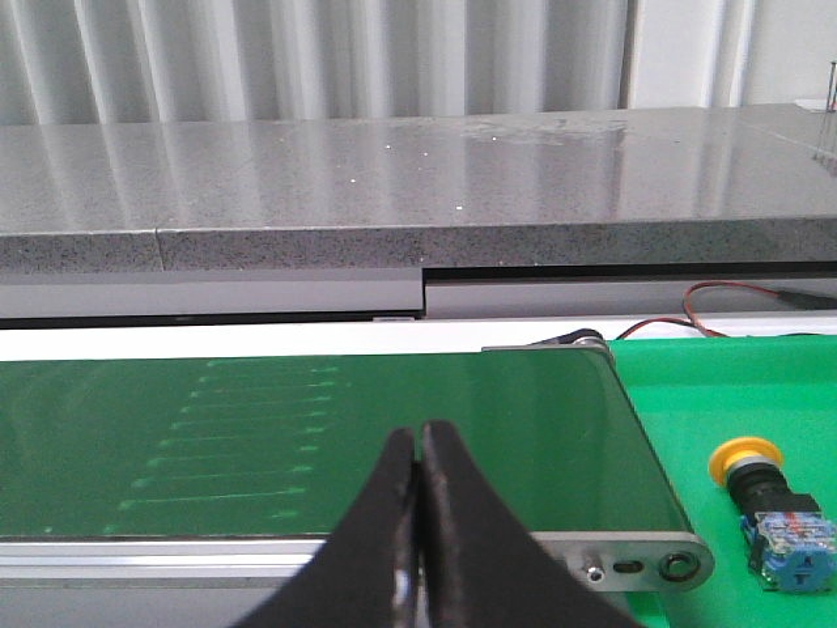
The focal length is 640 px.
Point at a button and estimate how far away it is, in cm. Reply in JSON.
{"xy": [772, 503], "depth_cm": 28.6}
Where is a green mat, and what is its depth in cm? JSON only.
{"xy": [746, 393], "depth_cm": 40.2}
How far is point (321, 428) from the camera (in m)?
0.29
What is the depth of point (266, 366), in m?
0.35
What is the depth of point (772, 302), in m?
0.51
